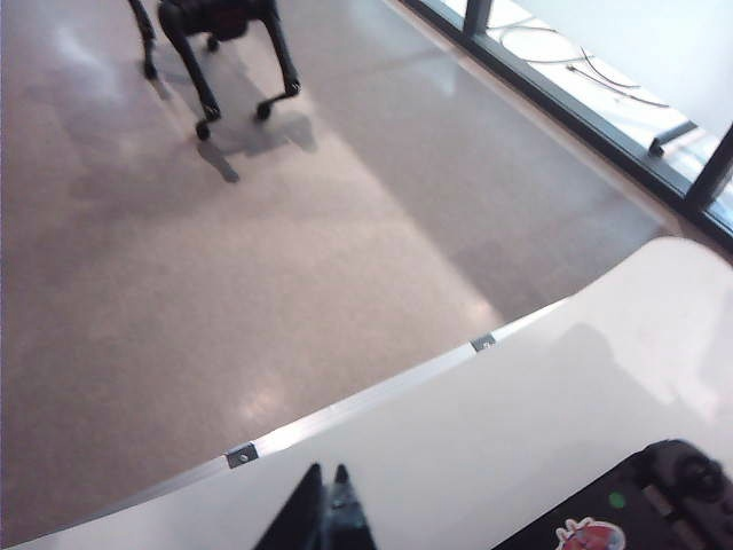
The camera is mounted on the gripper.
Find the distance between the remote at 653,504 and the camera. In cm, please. 34.8 cm
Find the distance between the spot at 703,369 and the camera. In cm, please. 44.6 cm
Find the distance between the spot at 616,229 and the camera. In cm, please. 152.3 cm
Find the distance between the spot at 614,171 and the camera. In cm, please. 168.7 cm
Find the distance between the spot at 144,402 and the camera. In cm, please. 113.0 cm
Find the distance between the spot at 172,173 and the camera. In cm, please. 158.3 cm
